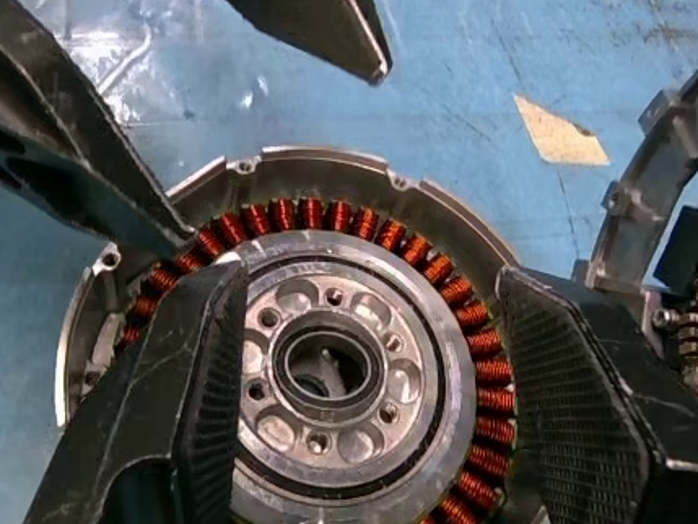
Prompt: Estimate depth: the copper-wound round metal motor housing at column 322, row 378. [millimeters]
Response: 126 millimeters

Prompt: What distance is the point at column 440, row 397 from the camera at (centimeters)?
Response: 12.8 centimeters

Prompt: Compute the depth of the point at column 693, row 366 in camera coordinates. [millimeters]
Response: 104 millimeters

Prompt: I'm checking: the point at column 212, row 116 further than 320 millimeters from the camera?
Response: Nope

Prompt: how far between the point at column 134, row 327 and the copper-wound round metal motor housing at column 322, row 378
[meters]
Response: 0.037 meters

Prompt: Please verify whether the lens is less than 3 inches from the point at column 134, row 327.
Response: Nope

